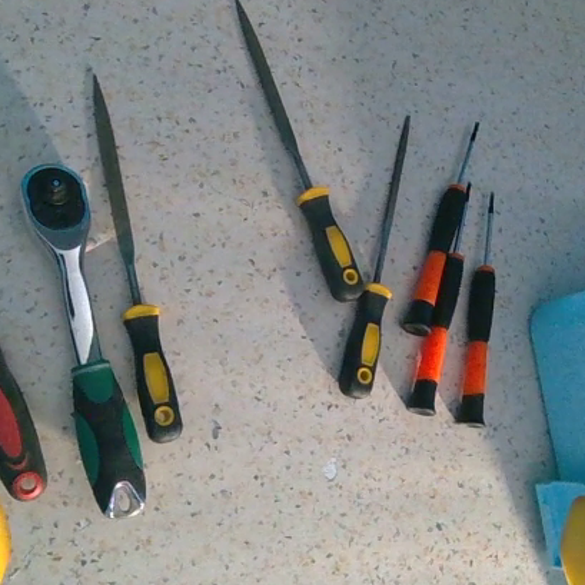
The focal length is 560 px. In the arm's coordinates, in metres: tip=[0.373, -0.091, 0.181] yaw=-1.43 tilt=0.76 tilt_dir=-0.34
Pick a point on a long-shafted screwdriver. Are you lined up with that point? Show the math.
Long-shafted screwdriver: at (362, 349)
Going straight down, the gripper lands at: (136, 466)
Gap right in the picture: about 0.110 m
Gap up in the picture: about 0.055 m
Picture right, in the arm's axes = (cos(yaw), sin(yaw)) = (cos(-1.43), sin(-1.43)) = (0.140, -0.990)
Picture up, in the arm's axes = (-sin(yaw), cos(yaw)) = (0.990, 0.140)
Move = gap right * picture right + gap up * picture up = 0.110 * (0.140, -0.990) + 0.055 * (0.990, 0.140) = (0.070, -0.101) m
Target = tip + move = (0.373, -0.091) + (0.070, -0.101) = (0.443, -0.192) m
Distance to move = sqrt(0.070^2 + (-0.101)^2) = 0.123 m
Lined up (within 0.02 m)? 0.123 >= 0.02, so no
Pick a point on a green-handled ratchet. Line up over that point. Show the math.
Green-handled ratchet: at (53, 189)
Going straight down, the gripper lands at: (136, 466)
Gap right in the picture: about -0.041 m
Gap up in the picture: about 0.114 m
Picture right, in the arm's axes = (cos(yaw), sin(yaw)) = (cos(-1.43), sin(-1.43)) = (0.140, -0.990)
Picture up, in the arm's axes = (-sin(yaw), cos(yaw)) = (0.990, 0.140)
Move = gap right * picture right + gap up * picture up = -0.041 * (0.140, -0.990) + 0.114 * (0.990, 0.140) = (0.107, 0.057) m
Target = tip + move = (0.373, -0.091) + (0.107, 0.057) = (0.480, -0.034) m
Distance to move = sqrt(0.107^2 + 0.057^2) = 0.121 m
Already lined up (within 0.02 m)? 0.121 >= 0.02, so no
